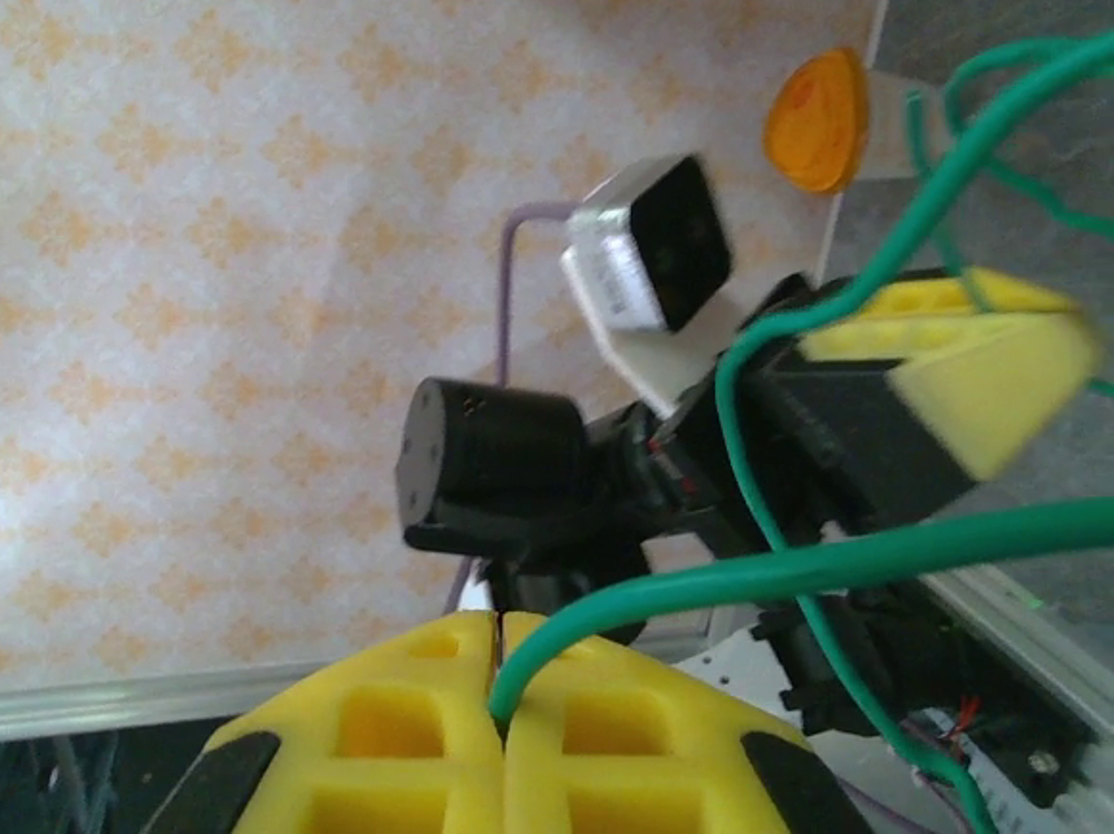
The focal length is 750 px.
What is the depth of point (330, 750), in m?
0.064
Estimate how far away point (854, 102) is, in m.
0.491
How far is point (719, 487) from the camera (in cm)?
21.2
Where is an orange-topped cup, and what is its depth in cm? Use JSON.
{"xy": [835, 129], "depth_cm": 50.3}
